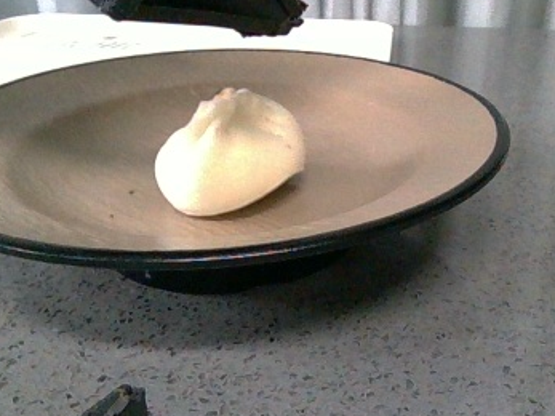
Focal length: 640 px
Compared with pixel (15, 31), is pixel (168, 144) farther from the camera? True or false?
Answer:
False.
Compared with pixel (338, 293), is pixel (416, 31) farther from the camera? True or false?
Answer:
True.
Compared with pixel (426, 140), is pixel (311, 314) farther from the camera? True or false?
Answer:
False.
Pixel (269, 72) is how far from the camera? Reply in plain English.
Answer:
Approximately 0.347 meters.
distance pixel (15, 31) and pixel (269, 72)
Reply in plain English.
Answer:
It comes to 0.422 meters.
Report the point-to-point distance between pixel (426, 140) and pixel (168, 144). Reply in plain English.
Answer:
About 0.106 meters.
